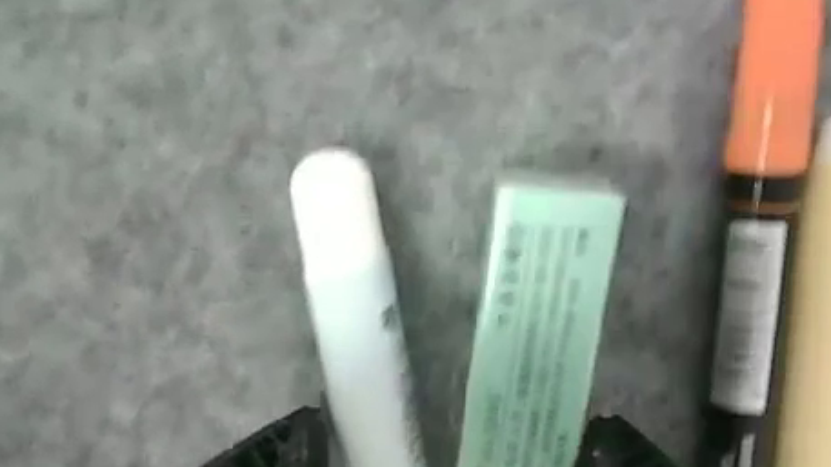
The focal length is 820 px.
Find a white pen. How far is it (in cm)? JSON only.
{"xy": [360, 340], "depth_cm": 11.2}
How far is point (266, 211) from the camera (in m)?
0.12
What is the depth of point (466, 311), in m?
0.12
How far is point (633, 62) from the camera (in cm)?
11.2
